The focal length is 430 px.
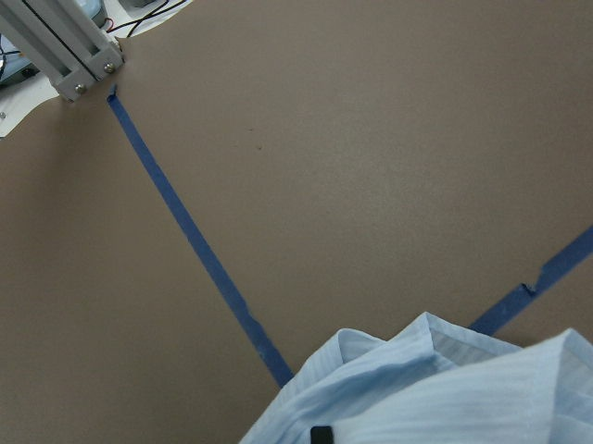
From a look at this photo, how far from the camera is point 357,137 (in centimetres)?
29.0

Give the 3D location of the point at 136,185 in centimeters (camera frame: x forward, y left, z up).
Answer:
(33.3, 12.5, 2.7)

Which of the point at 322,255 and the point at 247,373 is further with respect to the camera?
the point at 322,255

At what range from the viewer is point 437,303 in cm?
22.1

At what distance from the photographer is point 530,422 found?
0.162 meters

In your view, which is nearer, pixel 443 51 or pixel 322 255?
pixel 322 255

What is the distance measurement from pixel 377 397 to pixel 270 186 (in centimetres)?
15.0

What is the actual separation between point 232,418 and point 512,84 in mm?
261

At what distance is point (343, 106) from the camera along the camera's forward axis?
306 mm

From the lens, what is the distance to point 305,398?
0.684 feet

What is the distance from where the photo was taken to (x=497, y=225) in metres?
0.231

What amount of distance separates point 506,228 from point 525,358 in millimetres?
77

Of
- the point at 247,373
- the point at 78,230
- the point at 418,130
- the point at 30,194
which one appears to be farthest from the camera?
the point at 30,194

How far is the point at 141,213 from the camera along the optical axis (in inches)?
12.44

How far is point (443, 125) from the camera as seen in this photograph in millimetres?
273

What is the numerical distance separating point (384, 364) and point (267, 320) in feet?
0.231

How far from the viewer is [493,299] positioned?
0.698 feet

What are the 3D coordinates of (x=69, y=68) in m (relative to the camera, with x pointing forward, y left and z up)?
(0.382, 0.204, 0.136)

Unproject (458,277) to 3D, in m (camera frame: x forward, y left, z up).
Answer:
(0.223, -0.084, -0.029)

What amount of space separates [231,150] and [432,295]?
0.179 m

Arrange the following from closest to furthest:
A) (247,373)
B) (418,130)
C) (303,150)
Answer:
(247,373) → (418,130) → (303,150)

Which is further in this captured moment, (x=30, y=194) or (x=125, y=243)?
(x=30, y=194)

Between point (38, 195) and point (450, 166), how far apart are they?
1.081 feet
